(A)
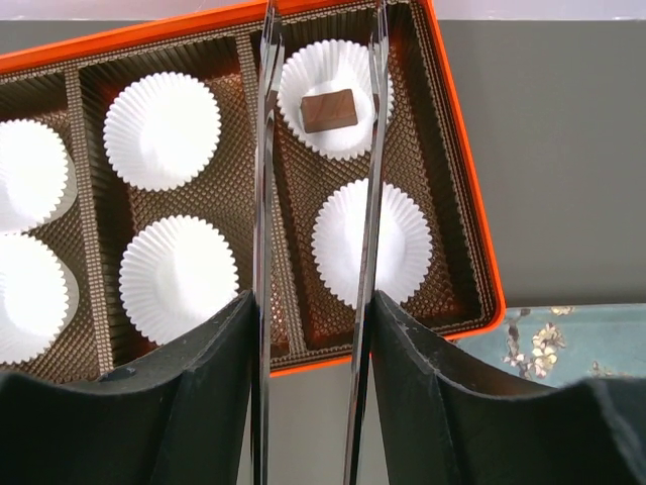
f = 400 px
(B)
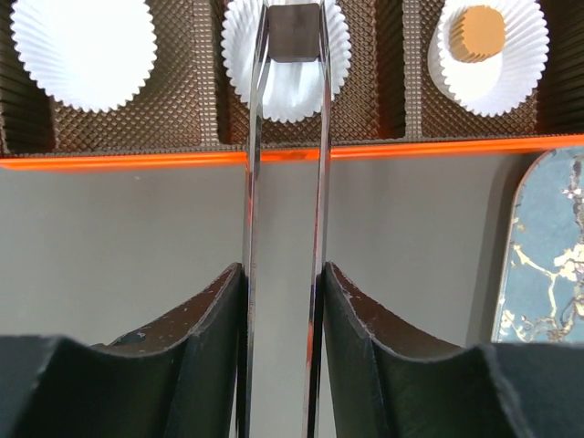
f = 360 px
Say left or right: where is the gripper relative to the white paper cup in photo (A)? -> Right.
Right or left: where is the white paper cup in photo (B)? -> Right.
